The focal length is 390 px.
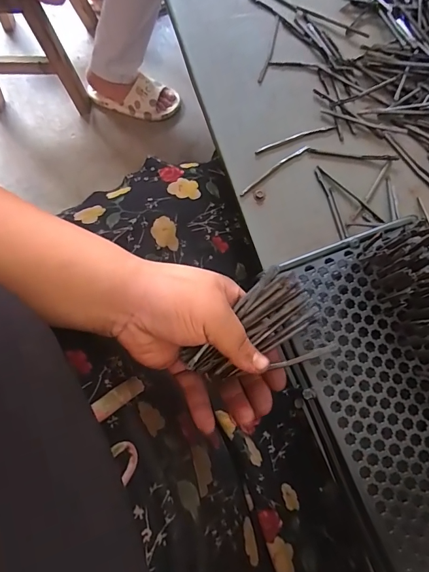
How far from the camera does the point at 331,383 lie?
28.7cm

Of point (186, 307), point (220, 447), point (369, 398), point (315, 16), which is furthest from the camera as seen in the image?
point (315, 16)

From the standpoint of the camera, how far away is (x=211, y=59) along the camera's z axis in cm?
46.3

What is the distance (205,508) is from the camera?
0.994ft

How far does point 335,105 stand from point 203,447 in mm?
394

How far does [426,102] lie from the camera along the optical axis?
44.3 cm

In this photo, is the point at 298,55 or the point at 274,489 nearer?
the point at 274,489

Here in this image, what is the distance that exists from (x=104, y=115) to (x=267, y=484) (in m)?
0.992

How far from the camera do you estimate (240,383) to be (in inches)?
11.63

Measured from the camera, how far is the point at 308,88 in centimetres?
46.0

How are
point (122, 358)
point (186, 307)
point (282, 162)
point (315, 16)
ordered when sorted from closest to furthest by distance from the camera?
point (186, 307) → point (122, 358) → point (282, 162) → point (315, 16)

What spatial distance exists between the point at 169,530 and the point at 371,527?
0.140 meters

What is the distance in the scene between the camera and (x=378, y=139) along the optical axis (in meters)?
0.439

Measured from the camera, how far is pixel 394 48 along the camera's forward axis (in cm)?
47.0

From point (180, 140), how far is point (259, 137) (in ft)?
2.117

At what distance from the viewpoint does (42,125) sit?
1015 millimetres

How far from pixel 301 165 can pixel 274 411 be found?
0.272 meters

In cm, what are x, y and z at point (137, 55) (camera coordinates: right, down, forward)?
(-18.1, -54.3, 91.6)

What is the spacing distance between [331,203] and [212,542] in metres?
0.334

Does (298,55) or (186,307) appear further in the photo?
(298,55)

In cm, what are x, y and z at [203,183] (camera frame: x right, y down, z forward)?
(-1.3, -12.8, 48.4)

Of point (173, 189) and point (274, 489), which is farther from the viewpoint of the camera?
point (173, 189)

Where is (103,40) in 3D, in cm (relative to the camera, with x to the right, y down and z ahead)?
(-26.0, -57.6, 90.9)
